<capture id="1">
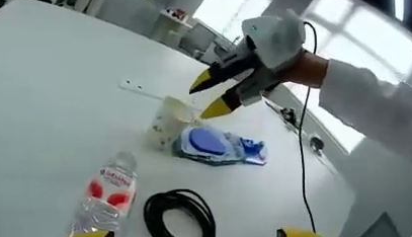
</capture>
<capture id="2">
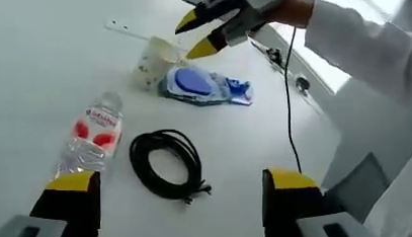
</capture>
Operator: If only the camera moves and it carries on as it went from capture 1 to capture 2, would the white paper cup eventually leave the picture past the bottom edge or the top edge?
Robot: the top edge
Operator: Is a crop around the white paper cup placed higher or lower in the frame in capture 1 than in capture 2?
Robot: lower
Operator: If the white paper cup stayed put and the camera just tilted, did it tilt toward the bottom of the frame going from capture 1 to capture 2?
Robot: yes
